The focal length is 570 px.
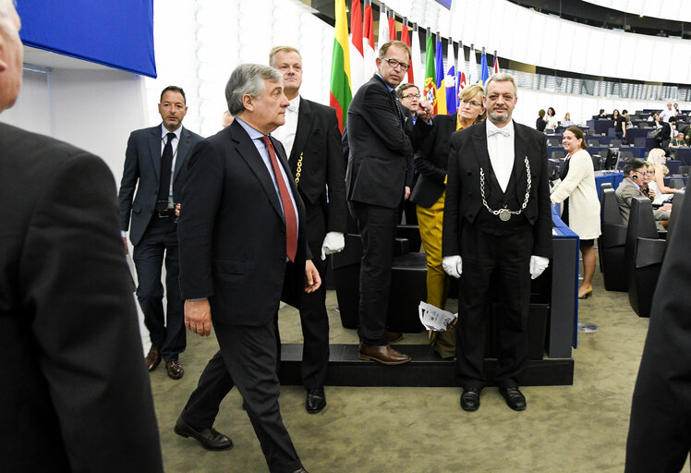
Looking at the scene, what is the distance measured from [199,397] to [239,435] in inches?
14.6

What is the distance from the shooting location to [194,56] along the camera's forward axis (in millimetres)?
4555

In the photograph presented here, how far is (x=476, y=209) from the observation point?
9.22 ft

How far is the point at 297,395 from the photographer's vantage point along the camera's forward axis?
10.1 ft

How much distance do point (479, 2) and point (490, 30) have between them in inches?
57.4

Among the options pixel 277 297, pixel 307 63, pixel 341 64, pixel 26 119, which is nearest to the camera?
pixel 277 297

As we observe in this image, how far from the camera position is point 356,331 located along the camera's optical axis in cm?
412

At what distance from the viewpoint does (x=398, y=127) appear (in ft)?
9.87

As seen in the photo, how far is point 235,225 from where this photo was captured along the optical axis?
2.04 m

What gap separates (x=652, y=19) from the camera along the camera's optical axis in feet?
93.4

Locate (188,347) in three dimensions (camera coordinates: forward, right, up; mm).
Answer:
(3818, -1050, -746)

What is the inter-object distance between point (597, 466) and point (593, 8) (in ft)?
94.2

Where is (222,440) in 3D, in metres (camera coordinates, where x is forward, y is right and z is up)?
(2.54, -0.55, -0.91)

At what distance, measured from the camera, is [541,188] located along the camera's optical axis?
2.89 metres

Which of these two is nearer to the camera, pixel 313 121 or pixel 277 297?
pixel 277 297

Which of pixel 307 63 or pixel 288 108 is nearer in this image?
pixel 288 108

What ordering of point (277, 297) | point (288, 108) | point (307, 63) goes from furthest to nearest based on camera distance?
point (307, 63), point (288, 108), point (277, 297)

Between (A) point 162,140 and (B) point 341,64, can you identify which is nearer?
(A) point 162,140

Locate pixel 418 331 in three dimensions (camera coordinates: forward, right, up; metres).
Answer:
(3.93, 0.51, -0.65)

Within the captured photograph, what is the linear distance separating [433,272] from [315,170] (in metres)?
1.17

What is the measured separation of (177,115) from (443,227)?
5.59ft

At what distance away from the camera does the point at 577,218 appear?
4.79m

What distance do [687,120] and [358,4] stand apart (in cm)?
1814
